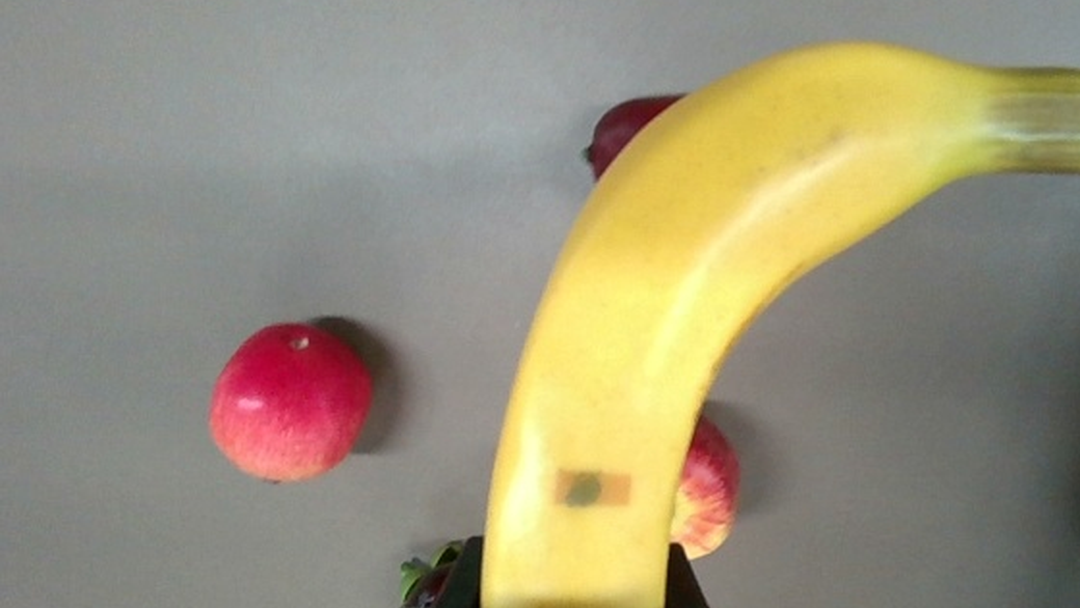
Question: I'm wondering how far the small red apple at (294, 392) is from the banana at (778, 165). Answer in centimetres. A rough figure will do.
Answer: roughly 31 centimetres

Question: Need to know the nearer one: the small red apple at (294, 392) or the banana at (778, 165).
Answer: The closer one is the banana.

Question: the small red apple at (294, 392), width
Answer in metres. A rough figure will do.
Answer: Something like 0.07 metres.

